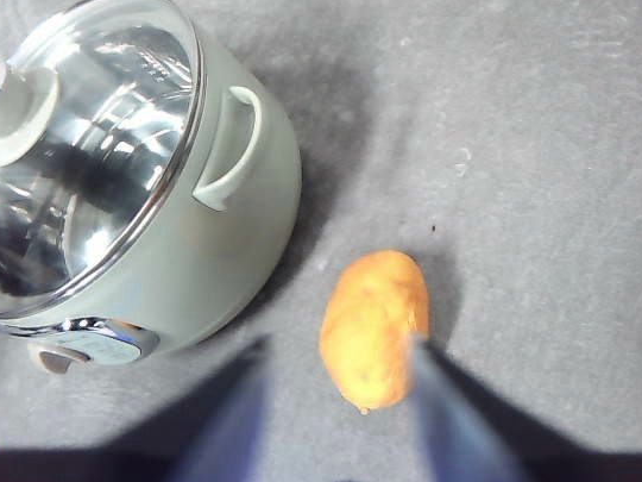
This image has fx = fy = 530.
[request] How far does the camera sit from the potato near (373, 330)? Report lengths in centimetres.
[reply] 29
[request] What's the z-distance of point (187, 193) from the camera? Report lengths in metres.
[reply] 0.31
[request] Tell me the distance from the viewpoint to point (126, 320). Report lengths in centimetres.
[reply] 33
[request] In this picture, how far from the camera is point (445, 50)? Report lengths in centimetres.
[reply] 41
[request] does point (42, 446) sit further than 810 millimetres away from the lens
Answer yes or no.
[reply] no
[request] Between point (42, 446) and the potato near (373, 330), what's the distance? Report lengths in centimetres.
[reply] 34
